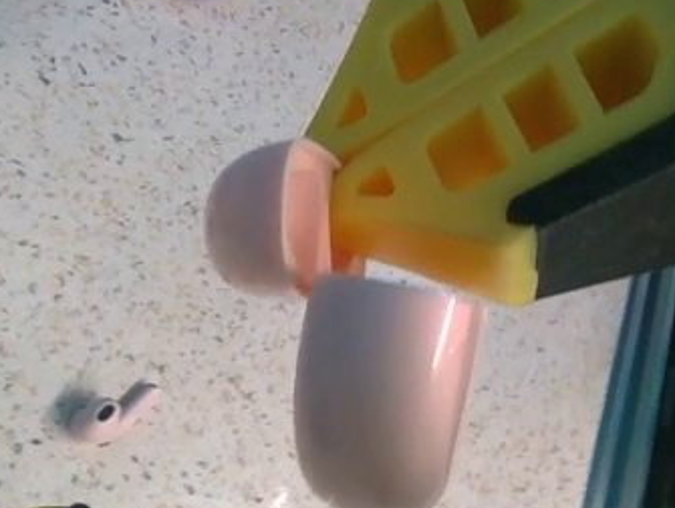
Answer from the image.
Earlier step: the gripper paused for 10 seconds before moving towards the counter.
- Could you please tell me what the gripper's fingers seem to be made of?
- Flexible plastic or rubber
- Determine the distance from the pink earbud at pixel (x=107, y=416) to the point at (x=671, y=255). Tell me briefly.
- Roughly 182mm.
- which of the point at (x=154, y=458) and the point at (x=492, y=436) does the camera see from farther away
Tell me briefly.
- That would be the point at (x=492, y=436).
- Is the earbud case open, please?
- Yes, it's open.
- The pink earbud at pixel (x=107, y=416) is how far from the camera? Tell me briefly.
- Somewhere near 249mm.
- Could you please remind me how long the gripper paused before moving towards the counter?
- 10 seconds
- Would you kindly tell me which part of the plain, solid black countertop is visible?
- The countertop is actually whitish with small speckles, not plain black.
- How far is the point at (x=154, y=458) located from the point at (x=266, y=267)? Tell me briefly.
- It's about 186mm.
